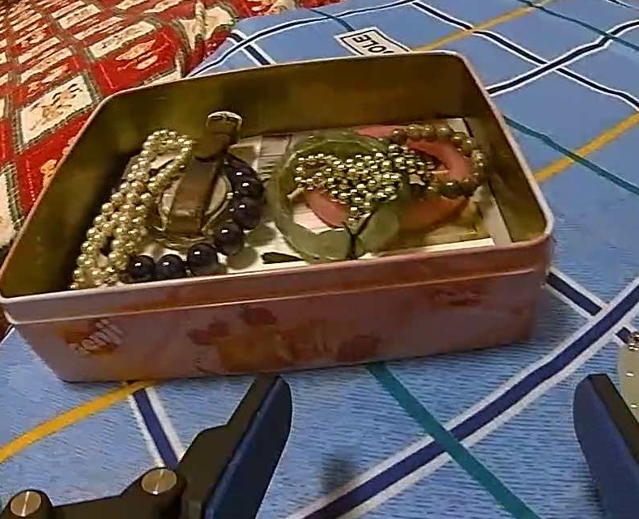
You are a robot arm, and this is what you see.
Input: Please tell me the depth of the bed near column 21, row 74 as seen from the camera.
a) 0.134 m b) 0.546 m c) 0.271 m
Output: b)
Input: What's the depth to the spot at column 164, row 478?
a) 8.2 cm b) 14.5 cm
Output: a)
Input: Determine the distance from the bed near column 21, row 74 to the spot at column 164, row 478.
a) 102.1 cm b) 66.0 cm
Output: b)
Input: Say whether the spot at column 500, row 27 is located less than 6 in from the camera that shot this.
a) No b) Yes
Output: a)
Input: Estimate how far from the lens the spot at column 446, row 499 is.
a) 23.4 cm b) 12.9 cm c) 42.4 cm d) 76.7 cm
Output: b)
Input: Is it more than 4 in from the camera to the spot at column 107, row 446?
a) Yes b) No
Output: a)
